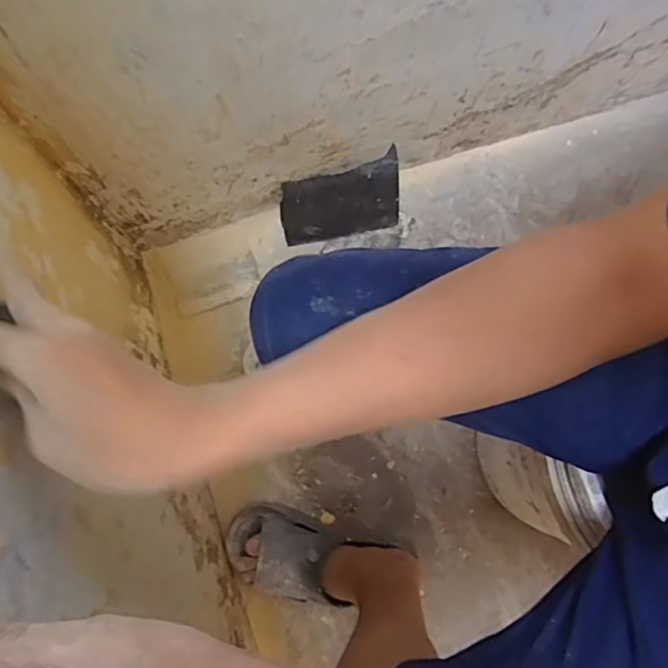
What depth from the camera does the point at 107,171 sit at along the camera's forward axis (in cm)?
63.3

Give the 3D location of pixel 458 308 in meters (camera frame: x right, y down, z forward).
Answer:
(0.069, -0.015, 0.310)

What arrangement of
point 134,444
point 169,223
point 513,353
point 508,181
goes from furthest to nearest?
point 508,181
point 169,223
point 513,353
point 134,444

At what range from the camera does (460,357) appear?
301mm

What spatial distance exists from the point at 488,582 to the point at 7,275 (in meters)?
0.779

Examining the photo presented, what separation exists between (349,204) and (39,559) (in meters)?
0.668

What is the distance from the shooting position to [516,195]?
0.952 metres

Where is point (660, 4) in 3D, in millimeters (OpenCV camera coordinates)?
(422, -428, 706)

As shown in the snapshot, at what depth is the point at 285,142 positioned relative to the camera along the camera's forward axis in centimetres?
71.6

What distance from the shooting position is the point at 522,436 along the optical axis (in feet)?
1.392

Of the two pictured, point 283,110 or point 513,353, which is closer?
point 513,353

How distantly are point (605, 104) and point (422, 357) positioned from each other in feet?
2.967

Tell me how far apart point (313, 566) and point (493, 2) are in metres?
0.714

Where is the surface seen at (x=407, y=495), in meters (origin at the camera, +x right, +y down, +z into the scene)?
(0.112, 0.243, 0.854)

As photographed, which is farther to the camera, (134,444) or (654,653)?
(654,653)

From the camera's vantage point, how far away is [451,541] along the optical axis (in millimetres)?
851

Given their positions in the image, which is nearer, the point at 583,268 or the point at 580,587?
the point at 583,268

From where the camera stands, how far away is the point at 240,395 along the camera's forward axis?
0.294 m

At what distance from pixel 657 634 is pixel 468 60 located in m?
0.623

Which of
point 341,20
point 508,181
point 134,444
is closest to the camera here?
point 134,444

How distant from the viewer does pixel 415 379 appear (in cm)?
30.0

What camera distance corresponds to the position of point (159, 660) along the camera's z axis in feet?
0.786

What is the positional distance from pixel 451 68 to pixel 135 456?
0.621 meters
